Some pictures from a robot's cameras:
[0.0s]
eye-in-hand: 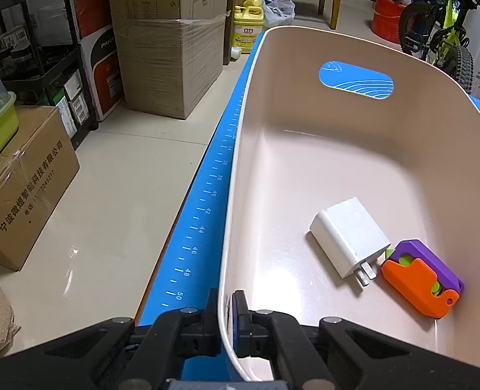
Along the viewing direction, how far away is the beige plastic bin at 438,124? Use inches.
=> 10.7 in.
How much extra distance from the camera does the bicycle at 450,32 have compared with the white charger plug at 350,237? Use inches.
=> Just about 22.7 in.
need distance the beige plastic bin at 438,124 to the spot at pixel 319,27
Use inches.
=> About 74.8 in.
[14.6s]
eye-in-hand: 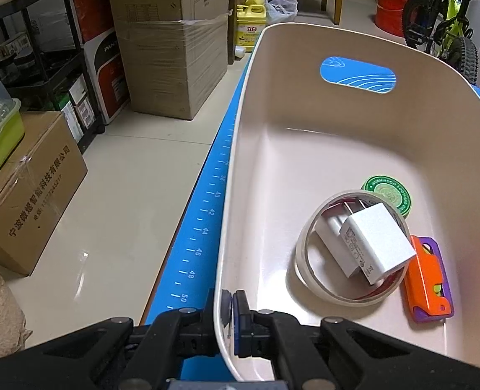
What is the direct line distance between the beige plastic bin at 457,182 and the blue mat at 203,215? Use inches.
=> Looks like 9.3 in.
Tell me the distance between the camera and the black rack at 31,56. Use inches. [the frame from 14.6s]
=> Estimated at 28.2 in.
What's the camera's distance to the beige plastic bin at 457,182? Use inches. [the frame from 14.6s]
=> 9.3 in.
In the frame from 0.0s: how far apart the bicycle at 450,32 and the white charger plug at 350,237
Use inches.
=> About 42.2 in apart.
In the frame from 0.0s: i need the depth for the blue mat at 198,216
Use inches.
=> Depth: 10.1 in.
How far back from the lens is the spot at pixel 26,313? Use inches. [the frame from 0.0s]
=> 23.5 in from the camera.
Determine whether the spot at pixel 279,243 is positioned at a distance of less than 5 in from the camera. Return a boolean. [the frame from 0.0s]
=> False
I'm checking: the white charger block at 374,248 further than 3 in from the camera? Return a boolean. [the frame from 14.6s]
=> True
